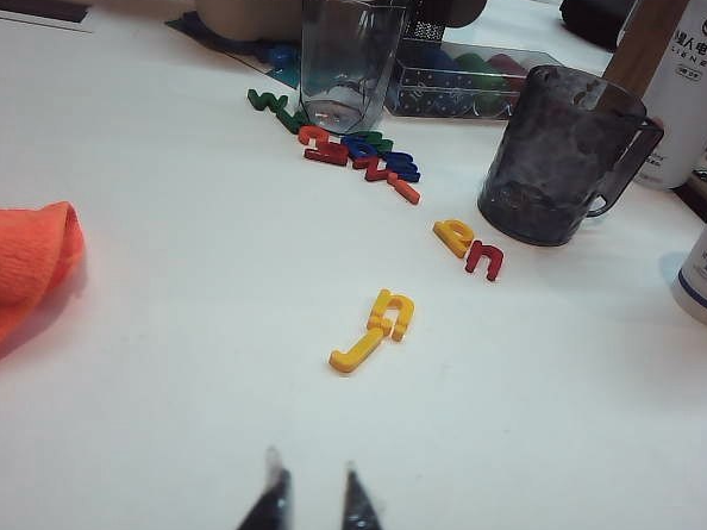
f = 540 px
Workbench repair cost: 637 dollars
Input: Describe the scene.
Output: A white table holds a scatter of small colourful letters, with a transparent tumbler and a dark translucent mug behind them. An orange cloth lies at the left edge, and white containers stand on the right. Two dark gripper tips show at the bottom.
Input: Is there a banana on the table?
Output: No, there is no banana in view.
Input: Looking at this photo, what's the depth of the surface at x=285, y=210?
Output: 342 mm
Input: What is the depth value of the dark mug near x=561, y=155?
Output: 330 mm
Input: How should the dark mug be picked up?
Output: Grip its handle and keep it upright.
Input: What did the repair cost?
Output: 637 dollars
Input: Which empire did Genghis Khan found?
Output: The Mongol Empire
